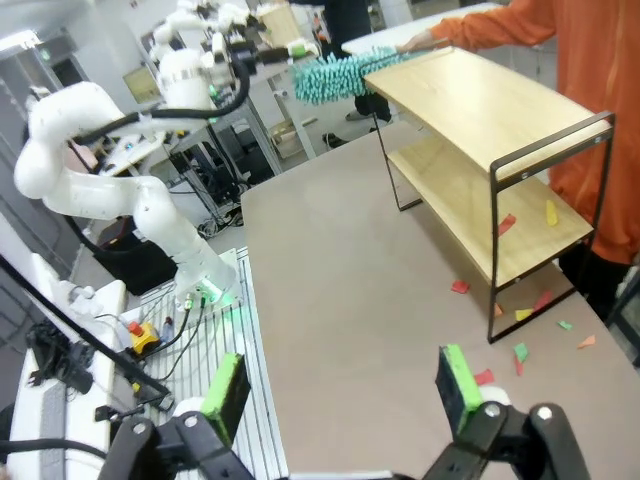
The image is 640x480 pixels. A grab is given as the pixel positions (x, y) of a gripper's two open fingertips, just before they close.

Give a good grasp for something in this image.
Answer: [[511, 148], [534, 164]]

